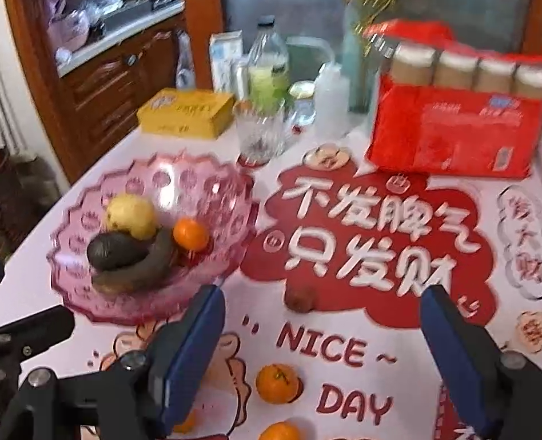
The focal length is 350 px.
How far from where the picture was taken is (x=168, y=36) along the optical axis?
64.92 inches

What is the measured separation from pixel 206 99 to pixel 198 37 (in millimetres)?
162

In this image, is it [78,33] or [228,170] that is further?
[78,33]

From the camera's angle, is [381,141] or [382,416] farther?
[381,141]

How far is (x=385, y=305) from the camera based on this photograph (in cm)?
37.3

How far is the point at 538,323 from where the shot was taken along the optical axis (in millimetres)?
316

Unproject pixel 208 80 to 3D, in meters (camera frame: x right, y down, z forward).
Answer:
(-0.149, -0.314, 0.746)

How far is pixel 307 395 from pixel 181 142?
1.640 ft

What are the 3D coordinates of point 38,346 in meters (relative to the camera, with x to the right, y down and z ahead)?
(-0.114, 0.061, 0.133)

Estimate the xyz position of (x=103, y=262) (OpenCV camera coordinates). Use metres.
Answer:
(-0.202, 0.052, 0.384)

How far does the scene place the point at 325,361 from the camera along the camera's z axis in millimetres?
336

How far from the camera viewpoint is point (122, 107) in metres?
1.51

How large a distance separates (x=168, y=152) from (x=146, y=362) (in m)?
0.59

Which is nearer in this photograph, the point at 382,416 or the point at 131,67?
the point at 382,416

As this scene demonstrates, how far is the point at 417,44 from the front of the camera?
0.41 metres

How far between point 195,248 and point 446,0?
57.5cm

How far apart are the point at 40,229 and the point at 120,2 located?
1.42 metres

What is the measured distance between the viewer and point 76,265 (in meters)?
0.39

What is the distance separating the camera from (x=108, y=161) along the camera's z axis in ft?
2.05

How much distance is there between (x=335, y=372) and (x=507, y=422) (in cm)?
29.7

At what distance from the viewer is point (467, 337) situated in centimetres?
8.0

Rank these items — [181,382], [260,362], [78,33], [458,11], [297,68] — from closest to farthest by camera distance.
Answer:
[181,382]
[260,362]
[458,11]
[297,68]
[78,33]

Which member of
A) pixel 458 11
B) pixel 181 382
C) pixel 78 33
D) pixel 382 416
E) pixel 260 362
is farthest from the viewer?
pixel 78 33
